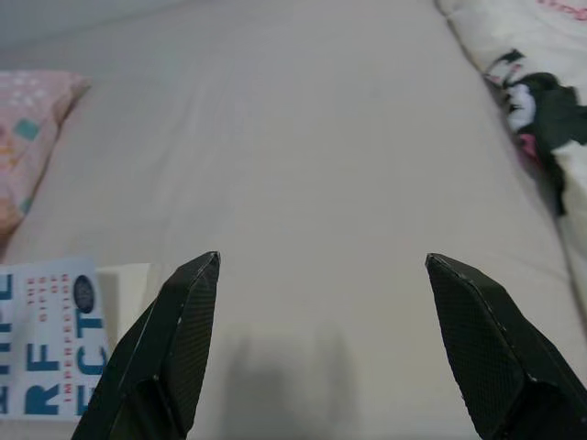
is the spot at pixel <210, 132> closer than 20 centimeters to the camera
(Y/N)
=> N
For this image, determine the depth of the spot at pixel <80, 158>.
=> 56.1 centimeters
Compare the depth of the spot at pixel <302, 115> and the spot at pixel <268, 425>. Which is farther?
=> The spot at pixel <302, 115>
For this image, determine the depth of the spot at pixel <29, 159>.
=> 55.9 centimeters
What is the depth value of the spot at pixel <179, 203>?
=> 44.6 centimeters
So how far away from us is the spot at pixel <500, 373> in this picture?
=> 7.3 centimeters
